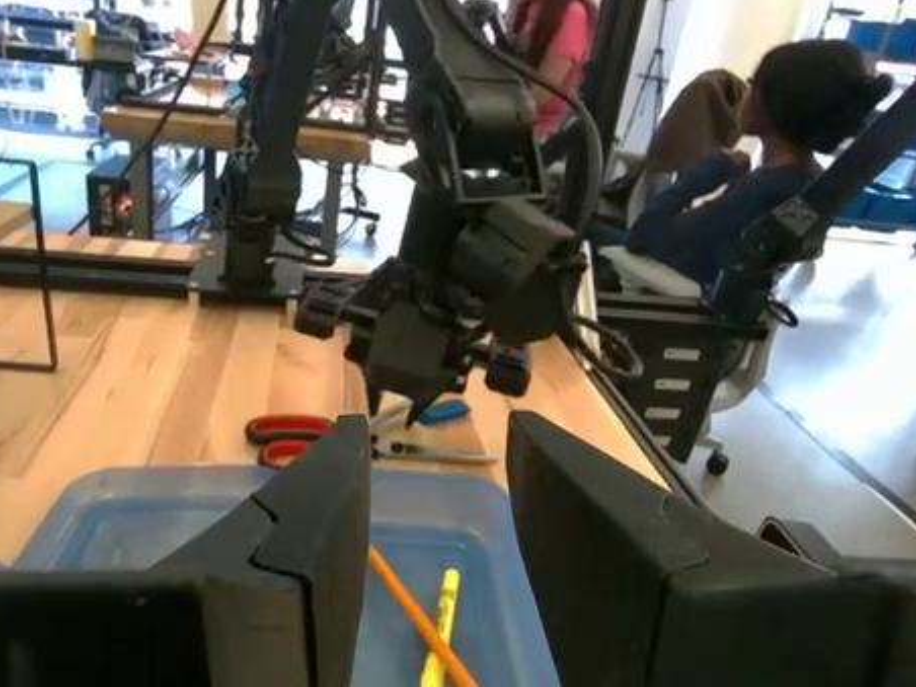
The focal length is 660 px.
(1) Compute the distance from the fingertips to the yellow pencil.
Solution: 304 mm
